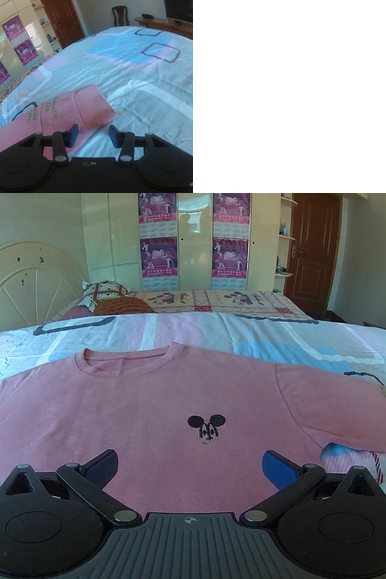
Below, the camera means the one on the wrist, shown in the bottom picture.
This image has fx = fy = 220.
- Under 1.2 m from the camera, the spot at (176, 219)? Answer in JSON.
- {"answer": false}
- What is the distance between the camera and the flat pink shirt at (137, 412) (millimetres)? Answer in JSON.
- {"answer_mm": 279}
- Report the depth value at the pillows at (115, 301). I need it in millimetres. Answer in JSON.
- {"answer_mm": 1277}
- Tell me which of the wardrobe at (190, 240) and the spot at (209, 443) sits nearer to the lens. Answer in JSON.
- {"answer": "spot at (209, 443)"}
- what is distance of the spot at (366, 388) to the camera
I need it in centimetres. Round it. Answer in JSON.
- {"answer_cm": 32}
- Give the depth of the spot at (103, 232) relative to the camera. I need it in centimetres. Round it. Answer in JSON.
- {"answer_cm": 181}
